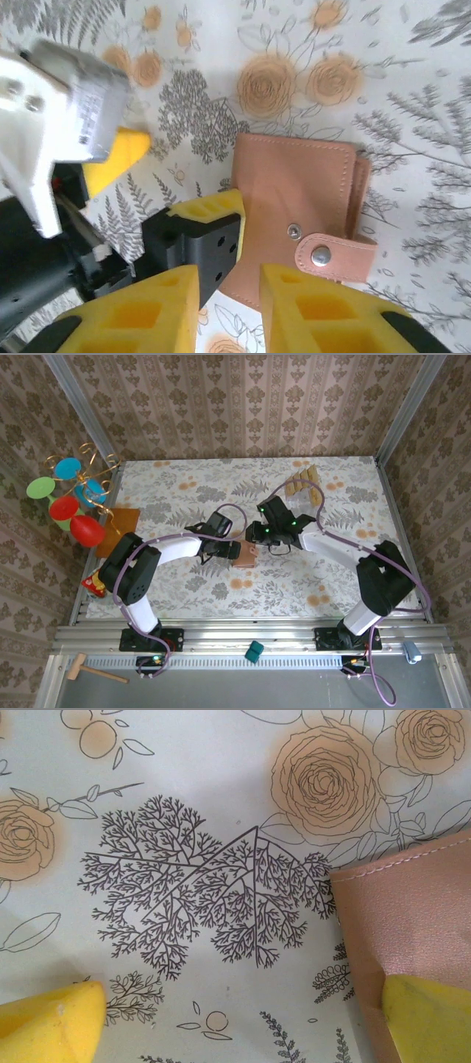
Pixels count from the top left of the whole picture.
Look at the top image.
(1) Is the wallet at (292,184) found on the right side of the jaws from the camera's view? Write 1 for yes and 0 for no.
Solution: 1
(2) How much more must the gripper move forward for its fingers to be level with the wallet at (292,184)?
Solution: 8.8 centimetres forward.
